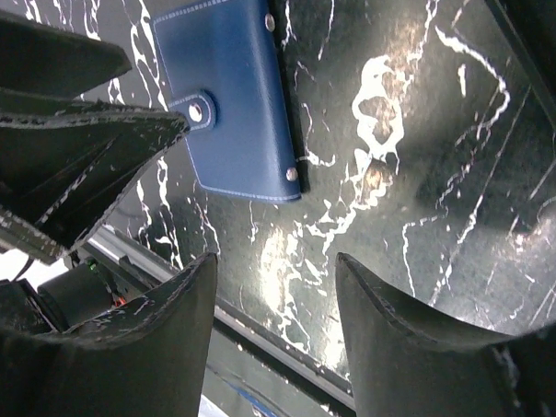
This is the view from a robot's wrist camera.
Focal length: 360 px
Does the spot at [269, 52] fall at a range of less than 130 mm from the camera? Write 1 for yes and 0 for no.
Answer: 0
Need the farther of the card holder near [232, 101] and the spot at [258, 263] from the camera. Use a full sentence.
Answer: Given the card holder near [232, 101] and the spot at [258, 263], the farther one from the lens is the spot at [258, 263].
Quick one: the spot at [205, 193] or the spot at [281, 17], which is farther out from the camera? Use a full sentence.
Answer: Of the two, the spot at [281, 17] and the spot at [205, 193], the farther is the spot at [205, 193].
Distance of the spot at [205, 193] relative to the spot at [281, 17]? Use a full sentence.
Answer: The estimated distance from the spot at [205, 193] to the spot at [281, 17] is 128 mm.
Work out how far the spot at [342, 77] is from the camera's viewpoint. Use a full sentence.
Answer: In this image, the depth of the spot at [342, 77] is roughly 163 mm.
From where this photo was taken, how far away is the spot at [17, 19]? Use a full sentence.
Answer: Measured from the camera, the spot at [17, 19] is 160 mm away.
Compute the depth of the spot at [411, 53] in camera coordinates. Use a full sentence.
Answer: The spot at [411, 53] is at a depth of 142 mm.
